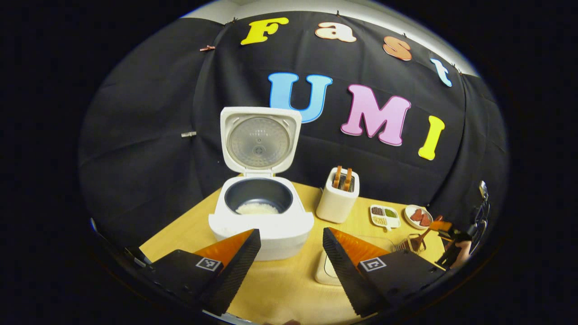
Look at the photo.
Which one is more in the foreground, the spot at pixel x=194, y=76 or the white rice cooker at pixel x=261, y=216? white rice cooker at pixel x=261, y=216
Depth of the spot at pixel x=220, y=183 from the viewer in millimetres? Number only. 911
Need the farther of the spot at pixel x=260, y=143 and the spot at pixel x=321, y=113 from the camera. spot at pixel x=321, y=113
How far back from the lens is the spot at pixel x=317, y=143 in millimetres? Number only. 706
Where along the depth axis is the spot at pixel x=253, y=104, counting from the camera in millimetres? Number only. 701
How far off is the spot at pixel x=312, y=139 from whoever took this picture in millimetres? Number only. 704
